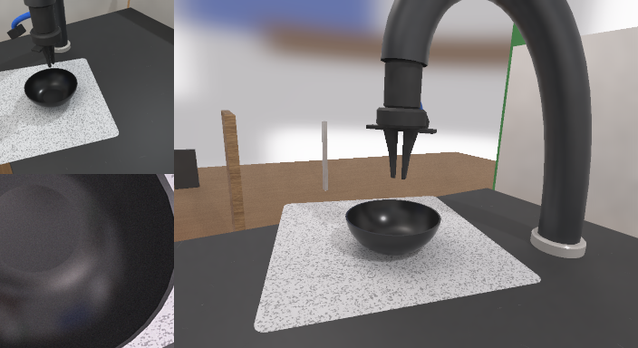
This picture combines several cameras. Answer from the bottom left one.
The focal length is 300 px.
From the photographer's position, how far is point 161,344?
0.272m

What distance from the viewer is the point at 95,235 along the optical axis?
210 mm

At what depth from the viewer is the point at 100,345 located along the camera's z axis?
0.199m

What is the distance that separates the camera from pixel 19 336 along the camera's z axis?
0.210 meters

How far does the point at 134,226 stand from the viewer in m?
0.190

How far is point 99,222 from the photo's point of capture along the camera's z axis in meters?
0.204

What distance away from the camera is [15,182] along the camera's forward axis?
187 millimetres

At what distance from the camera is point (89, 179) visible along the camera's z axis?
185mm

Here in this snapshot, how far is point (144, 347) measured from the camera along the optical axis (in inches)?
10.72
